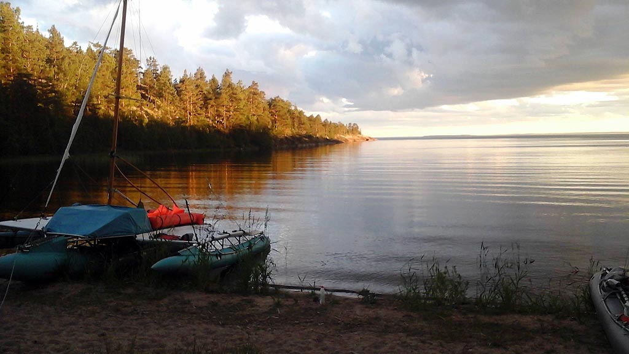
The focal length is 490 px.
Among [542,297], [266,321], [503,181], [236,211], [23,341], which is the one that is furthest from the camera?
[503,181]

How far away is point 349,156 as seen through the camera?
78.5 metres

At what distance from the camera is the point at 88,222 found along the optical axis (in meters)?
10.2

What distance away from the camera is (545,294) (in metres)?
10.5

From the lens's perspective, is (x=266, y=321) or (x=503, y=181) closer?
(x=266, y=321)

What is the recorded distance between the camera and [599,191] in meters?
28.0

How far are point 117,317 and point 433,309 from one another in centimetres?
515

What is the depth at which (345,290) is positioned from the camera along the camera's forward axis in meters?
9.76

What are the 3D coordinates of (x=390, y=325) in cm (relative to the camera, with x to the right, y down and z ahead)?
(116, 227, 748)

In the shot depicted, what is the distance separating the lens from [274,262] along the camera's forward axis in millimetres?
13656

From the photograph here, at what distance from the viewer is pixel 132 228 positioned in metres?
10.6

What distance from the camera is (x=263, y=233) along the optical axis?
1414cm

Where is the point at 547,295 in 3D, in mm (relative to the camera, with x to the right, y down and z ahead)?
(4883, 2490, 10219)

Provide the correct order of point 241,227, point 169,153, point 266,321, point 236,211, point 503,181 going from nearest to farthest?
1. point 266,321
2. point 241,227
3. point 236,211
4. point 503,181
5. point 169,153

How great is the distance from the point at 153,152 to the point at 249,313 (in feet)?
223

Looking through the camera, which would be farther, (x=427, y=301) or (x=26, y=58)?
(x=26, y=58)

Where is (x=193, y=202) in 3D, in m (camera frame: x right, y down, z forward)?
(-6.12, 1.29, 24.73)

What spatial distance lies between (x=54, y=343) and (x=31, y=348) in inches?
10.9

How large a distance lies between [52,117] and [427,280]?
174 feet

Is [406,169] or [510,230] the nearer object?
[510,230]

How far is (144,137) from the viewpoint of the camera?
226ft

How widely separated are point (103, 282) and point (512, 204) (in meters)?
20.2

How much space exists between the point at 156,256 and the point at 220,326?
3.62 meters
